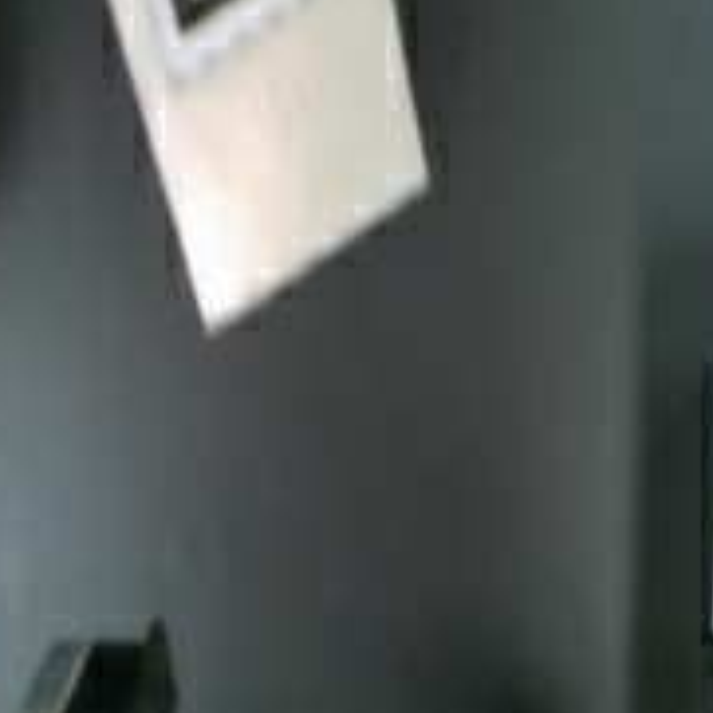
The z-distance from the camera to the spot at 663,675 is 151 millimetres.
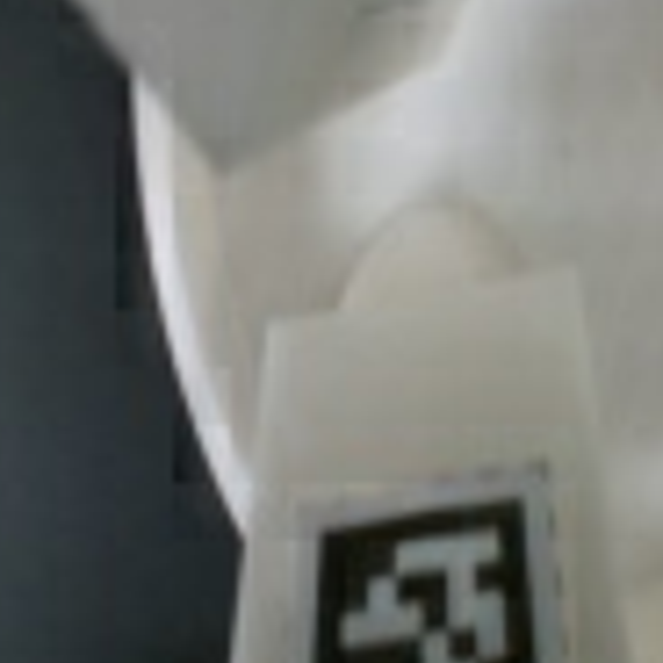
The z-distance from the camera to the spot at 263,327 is 152 millimetres.
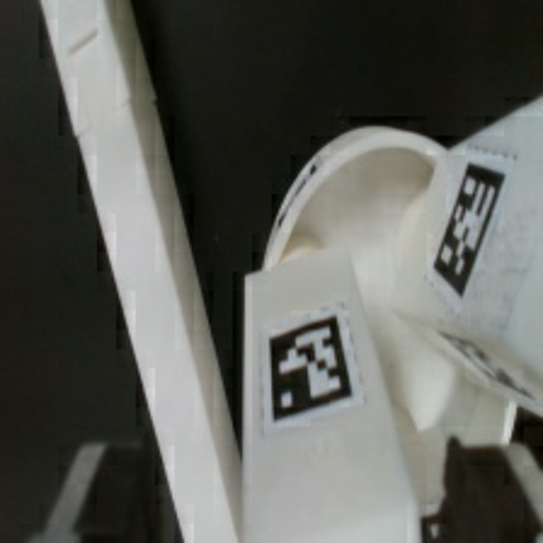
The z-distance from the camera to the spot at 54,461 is 183 millimetres.
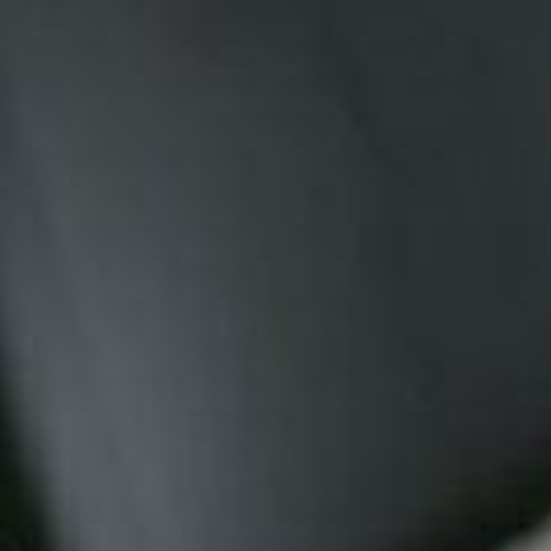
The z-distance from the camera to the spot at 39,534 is 169 millimetres.
